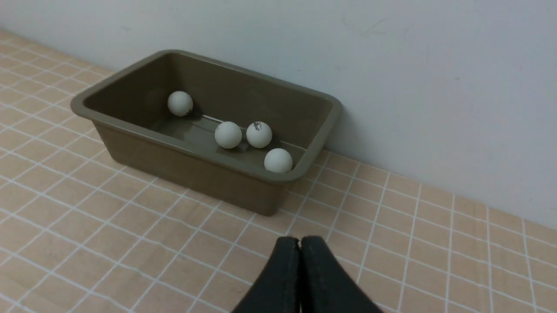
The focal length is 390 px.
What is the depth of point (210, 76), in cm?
62.3
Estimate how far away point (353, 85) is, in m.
0.567
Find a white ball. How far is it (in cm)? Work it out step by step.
Pixel: (277, 158)
Endpoints: (264, 160), (292, 160)
Size in the image = 292 − 264 = 28 px
True size ≈ 3.9 cm
Depth = focal length × true size / size in the image = 390 × 3.9 / 28 = 54.3 cm
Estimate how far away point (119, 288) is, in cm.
39.1
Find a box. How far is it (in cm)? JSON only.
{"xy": [159, 142], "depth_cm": 44.4}
